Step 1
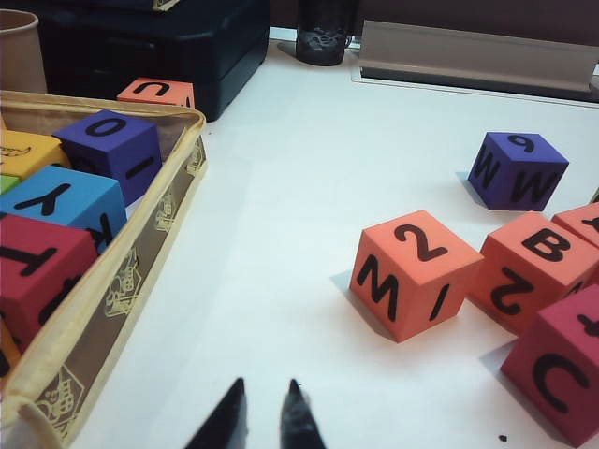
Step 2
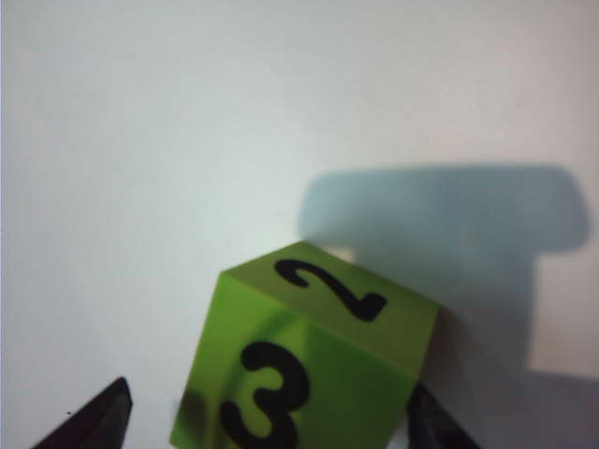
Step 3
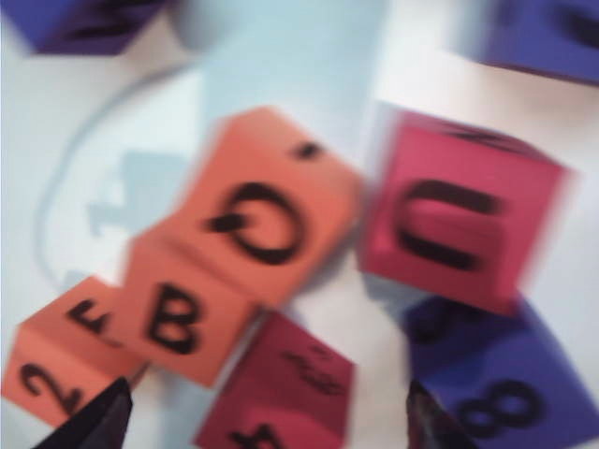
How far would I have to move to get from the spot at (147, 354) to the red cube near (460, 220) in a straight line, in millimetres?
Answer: 135 mm
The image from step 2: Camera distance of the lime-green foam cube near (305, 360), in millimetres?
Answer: 91 mm
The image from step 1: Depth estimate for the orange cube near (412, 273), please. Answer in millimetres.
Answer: 227 mm
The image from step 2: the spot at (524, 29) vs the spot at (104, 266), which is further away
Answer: the spot at (104, 266)
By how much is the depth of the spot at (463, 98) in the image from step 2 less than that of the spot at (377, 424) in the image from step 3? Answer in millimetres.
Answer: 109 mm
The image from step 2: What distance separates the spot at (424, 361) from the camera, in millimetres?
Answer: 132 mm
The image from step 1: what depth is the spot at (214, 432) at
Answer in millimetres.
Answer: 78 mm
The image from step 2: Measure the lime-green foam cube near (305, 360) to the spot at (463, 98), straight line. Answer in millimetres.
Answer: 83 mm
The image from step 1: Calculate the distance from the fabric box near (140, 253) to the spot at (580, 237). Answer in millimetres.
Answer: 274 mm
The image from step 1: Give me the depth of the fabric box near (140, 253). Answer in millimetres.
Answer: 257 mm
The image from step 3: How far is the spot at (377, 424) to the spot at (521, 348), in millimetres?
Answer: 116 mm
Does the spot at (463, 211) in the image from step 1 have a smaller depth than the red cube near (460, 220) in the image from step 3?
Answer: no
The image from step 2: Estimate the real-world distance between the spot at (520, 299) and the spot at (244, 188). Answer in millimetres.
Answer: 93 mm
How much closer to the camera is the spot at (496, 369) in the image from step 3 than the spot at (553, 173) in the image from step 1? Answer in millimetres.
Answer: 208 mm
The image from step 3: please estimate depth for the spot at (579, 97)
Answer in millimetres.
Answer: 154 mm
